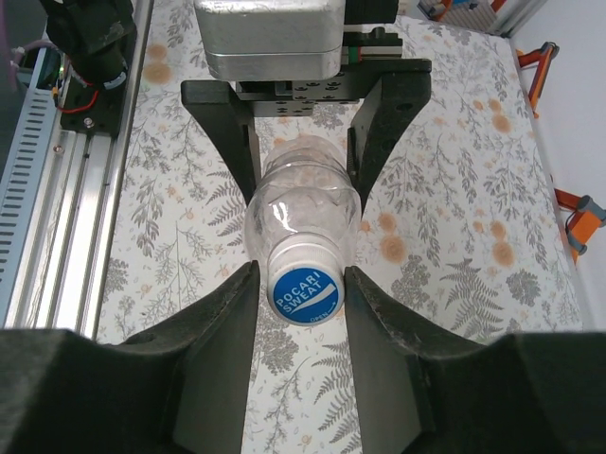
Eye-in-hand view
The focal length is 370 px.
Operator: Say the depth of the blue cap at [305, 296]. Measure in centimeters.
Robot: 13.7 cm.
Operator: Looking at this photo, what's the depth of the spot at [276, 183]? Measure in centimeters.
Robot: 17.8 cm.
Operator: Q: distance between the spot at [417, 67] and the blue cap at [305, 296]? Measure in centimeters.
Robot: 10.7 cm.
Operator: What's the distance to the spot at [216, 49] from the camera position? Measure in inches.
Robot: 4.2 in.
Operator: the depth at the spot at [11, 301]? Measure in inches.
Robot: 16.1 in.
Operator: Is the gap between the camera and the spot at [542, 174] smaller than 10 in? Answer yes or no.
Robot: No.
